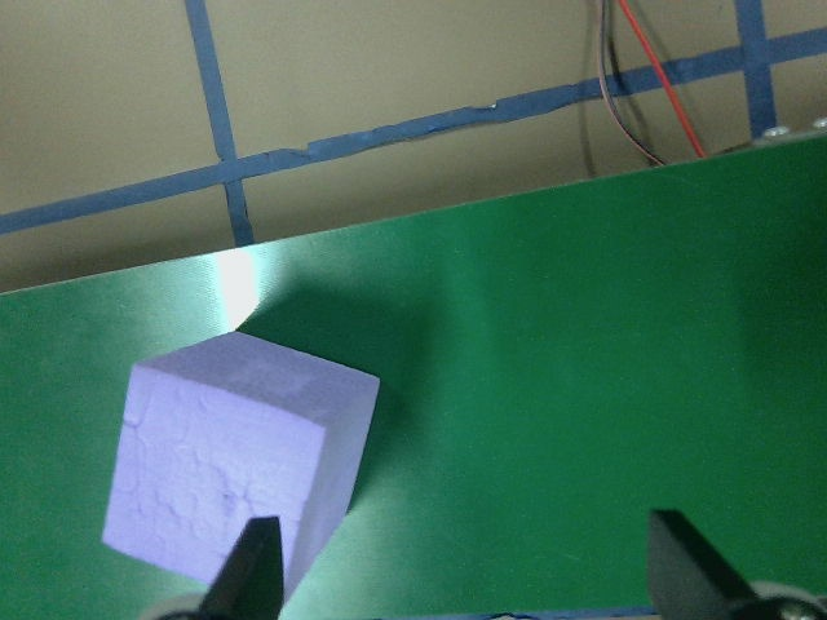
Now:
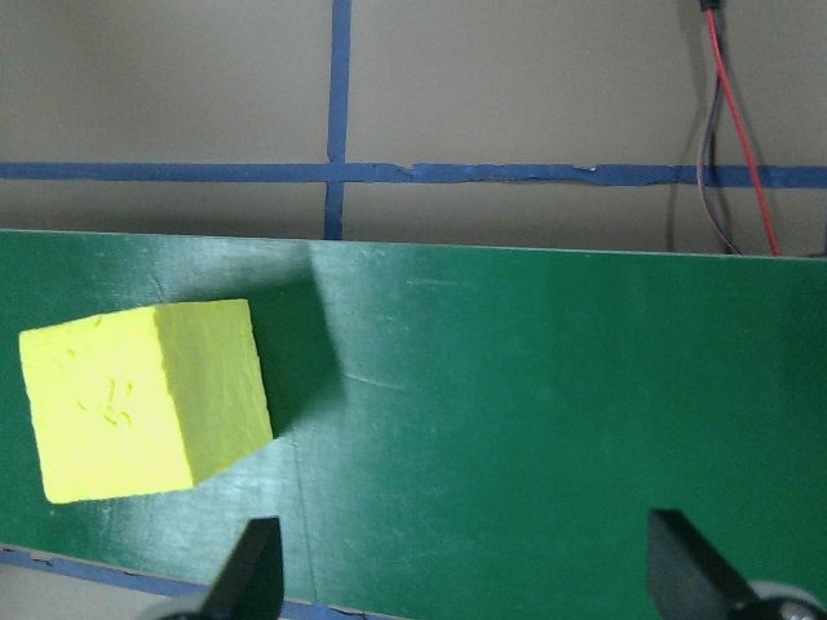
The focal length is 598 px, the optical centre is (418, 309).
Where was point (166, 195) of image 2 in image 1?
[66, 235]
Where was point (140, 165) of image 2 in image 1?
[32, 210]
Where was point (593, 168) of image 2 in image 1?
[493, 105]
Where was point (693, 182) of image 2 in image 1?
[599, 96]
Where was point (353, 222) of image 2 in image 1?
[260, 221]
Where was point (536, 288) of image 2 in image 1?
[444, 252]
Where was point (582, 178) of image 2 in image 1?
[484, 119]
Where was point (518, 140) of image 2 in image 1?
[409, 92]
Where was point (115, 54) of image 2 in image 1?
out of view
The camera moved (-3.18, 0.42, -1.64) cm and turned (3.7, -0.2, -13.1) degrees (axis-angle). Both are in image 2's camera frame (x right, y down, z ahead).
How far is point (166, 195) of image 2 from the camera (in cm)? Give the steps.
In image 1: (66, 235)
Lens distortion: small
Corrected for the turn = (66, 235) rotated by (-3.7, 0.2, 13.1) degrees = (94, 197)
Disparity in x = 94 − 166 = -72 px
Pixels from centre = 94 − 418 = -324 px
Depth = (focal length × move right − pixels from centre × move ahead) / disparity = (598 × (-3.18) − (-324) × (-1.64)) / (-72) = (-1901.64 − 531.36) / (-72) = -2433 / (-72) = 33.8 cm
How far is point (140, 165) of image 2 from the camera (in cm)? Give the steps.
In image 1: (32, 210)
Lens distortion: small
Corrected for the turn = (32, 210) rotated by (-3.7, 0.2, 13.1) degrees = (68, 166)
Disparity in x = 68 − 140 = -72 px
Pixels from centre = 68 − 418 = -350 px
Depth = (focal length × move right − pixels from centre × move ahead) / disparity = (598 × (-3.18) − (-350) × (-1.64)) / (-72) = (-1901.64 − 574) / (-72) = -2475.64 / (-72) = 34.4 cm
